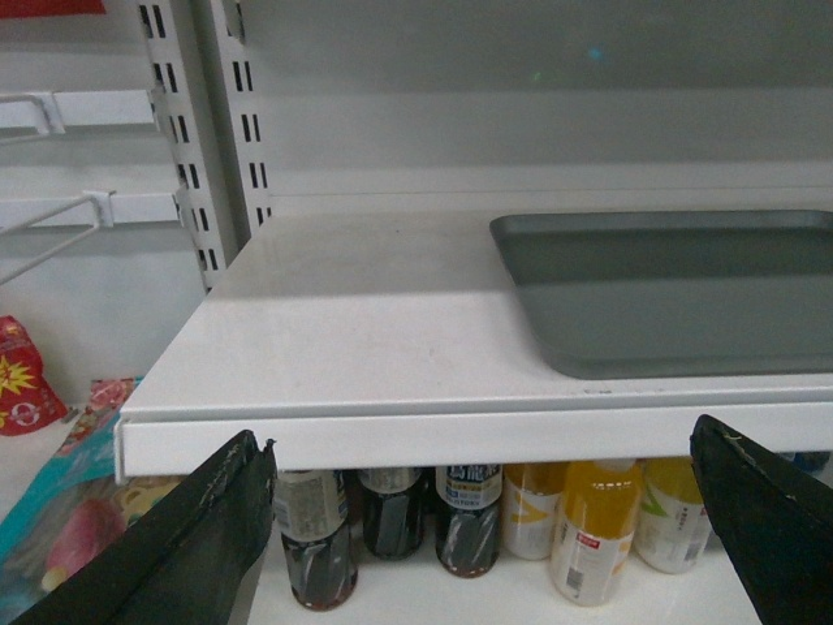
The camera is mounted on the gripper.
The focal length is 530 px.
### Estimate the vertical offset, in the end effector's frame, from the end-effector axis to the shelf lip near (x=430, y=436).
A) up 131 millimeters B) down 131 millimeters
B)

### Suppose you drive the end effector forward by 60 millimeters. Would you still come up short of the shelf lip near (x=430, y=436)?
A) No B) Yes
B)

